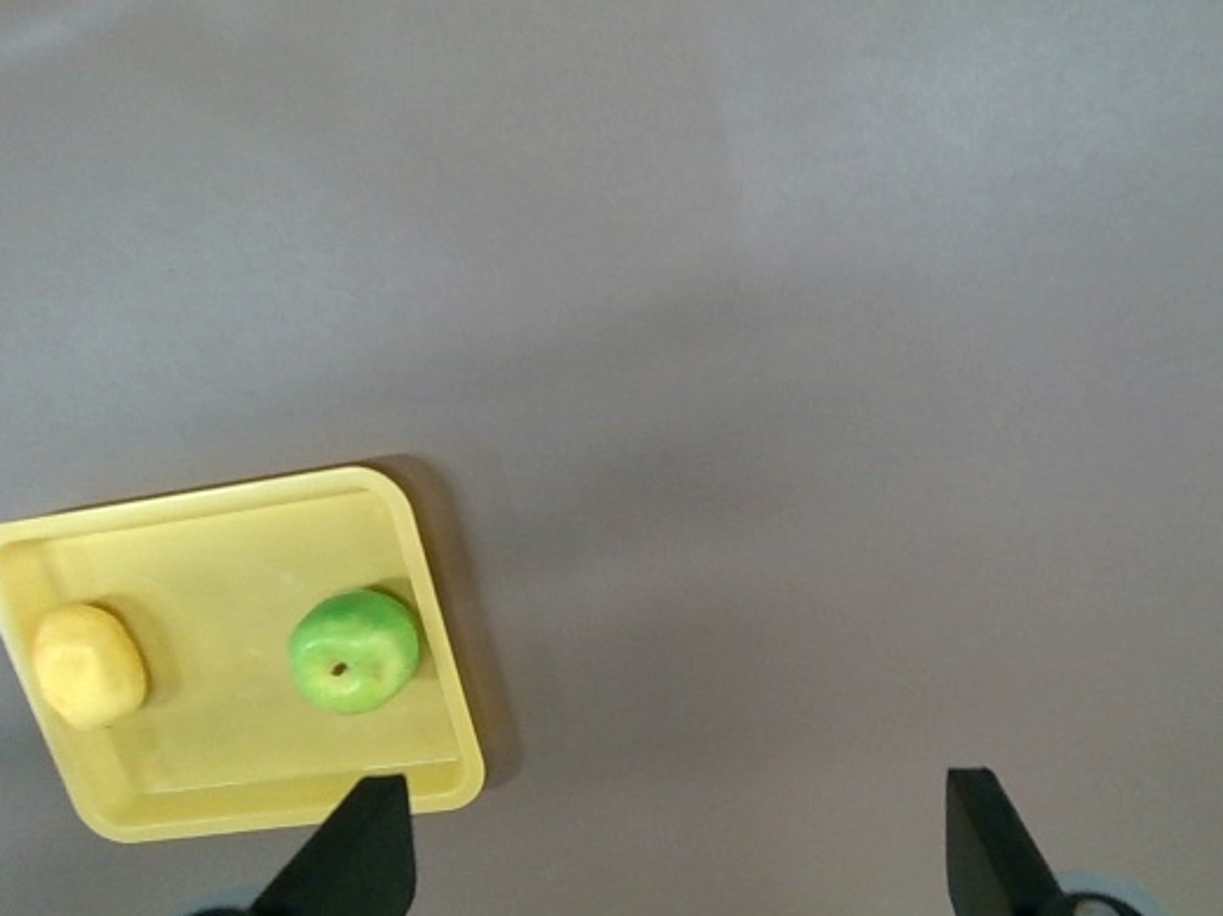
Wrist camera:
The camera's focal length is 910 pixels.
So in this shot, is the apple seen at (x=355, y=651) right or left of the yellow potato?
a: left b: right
b

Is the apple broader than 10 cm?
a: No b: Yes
a

